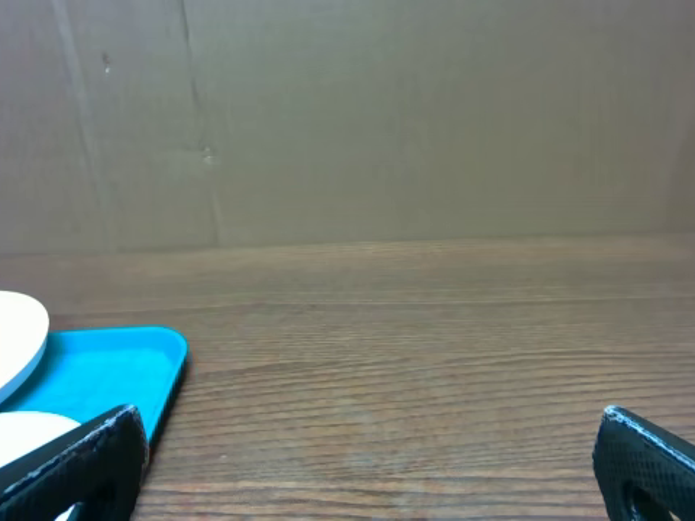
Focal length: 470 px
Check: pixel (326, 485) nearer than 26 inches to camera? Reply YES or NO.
YES.
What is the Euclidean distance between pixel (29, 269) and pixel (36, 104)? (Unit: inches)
8.1 inches.
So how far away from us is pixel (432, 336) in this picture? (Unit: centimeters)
43.6 centimeters.
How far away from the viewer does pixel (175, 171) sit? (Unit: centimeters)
61.0 centimeters.
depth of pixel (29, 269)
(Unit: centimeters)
61.1 centimeters.
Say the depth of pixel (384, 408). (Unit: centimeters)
35.5 centimeters.
